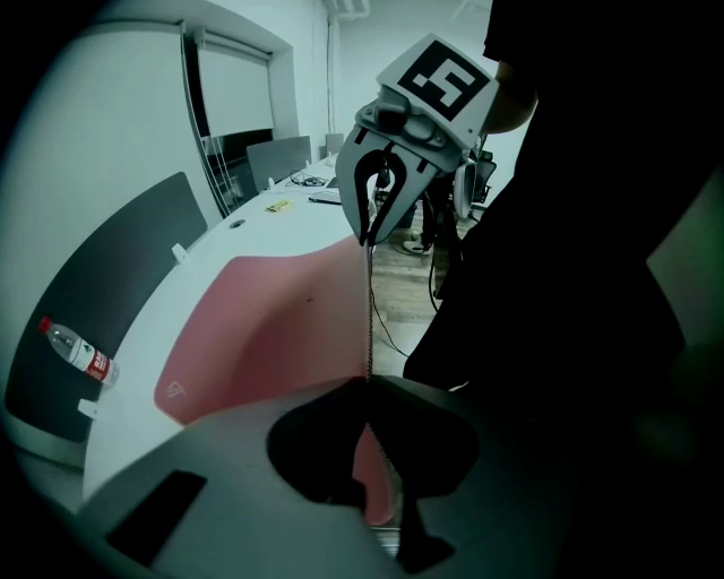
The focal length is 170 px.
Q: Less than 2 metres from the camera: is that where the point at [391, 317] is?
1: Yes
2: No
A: 1
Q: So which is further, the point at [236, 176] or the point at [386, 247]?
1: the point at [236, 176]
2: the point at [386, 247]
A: 2
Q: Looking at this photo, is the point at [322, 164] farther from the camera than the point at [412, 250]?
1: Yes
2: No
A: 2
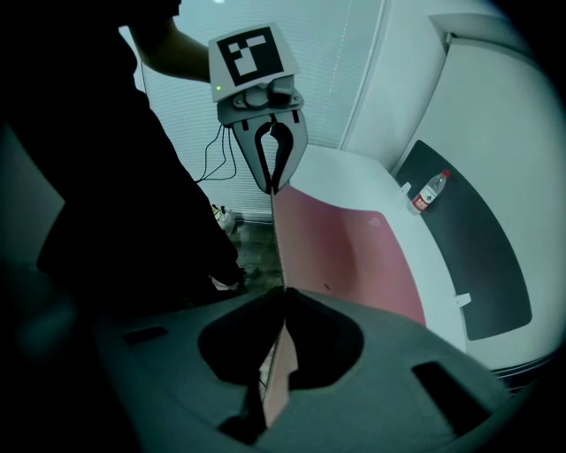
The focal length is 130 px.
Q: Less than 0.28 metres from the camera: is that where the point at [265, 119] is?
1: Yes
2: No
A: 1
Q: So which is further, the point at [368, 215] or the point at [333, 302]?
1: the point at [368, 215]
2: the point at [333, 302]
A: 1
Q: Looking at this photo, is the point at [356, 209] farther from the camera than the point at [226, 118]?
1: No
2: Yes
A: 2
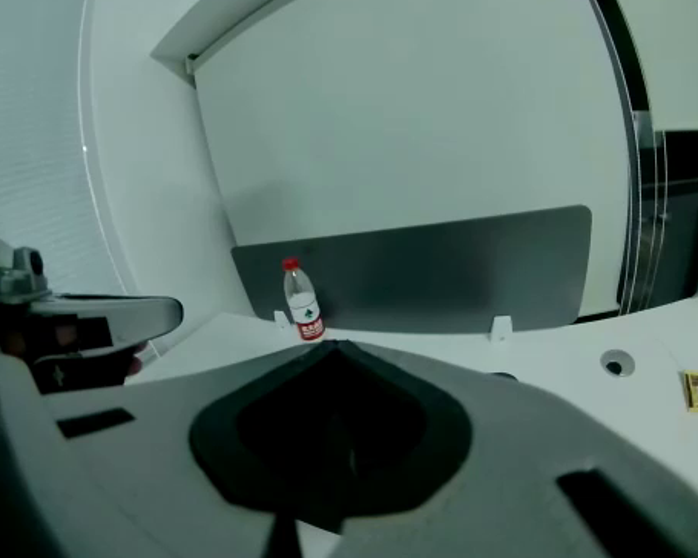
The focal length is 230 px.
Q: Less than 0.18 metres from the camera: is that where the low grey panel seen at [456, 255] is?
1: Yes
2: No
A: 2
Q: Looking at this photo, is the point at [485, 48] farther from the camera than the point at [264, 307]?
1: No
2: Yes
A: 1
